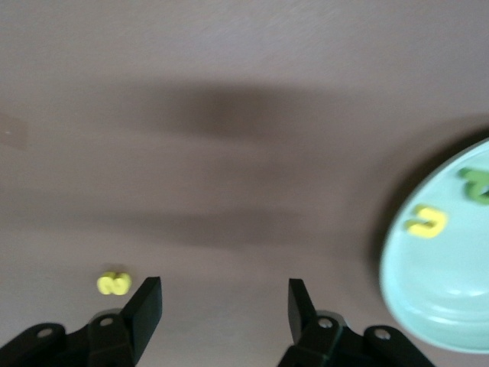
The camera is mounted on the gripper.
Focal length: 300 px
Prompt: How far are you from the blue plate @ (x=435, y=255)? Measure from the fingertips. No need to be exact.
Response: approx. 7 in

